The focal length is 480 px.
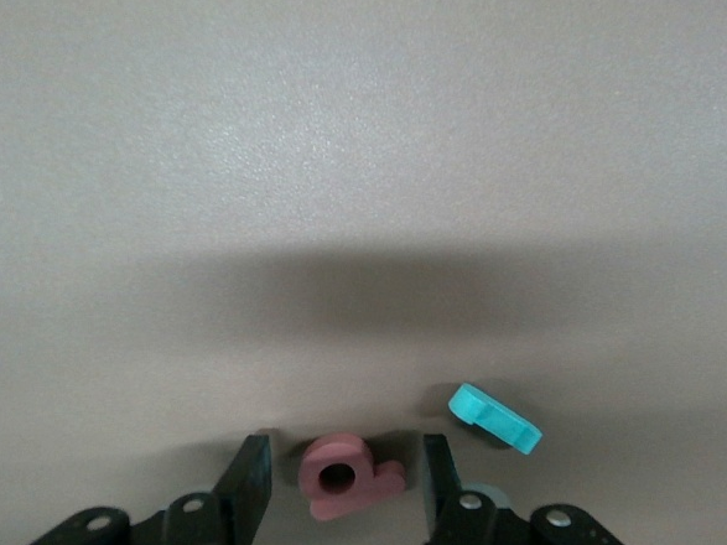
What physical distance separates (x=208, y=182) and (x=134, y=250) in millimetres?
32

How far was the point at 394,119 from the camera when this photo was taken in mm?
148

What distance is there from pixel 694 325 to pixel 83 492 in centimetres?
21.2

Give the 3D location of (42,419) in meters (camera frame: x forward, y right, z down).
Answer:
(0.158, -0.105, 0.048)

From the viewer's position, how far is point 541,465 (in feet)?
0.531

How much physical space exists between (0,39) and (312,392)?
0.466ft

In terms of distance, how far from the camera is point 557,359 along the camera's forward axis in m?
0.158

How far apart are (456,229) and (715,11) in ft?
0.339

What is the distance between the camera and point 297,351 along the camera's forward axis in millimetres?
156

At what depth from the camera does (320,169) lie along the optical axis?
15.0 centimetres

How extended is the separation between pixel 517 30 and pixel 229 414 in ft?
0.498

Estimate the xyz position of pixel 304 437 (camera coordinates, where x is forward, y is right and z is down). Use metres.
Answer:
(0.160, -0.020, 0.055)

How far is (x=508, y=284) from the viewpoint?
15.4 centimetres

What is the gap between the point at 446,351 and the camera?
0.157 meters

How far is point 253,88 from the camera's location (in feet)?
0.481

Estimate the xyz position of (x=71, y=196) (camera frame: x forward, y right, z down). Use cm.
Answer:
(15.0, -9.0, -2.4)

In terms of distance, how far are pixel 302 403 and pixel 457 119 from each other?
4.07 inches

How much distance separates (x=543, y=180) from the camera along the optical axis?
0.151 m
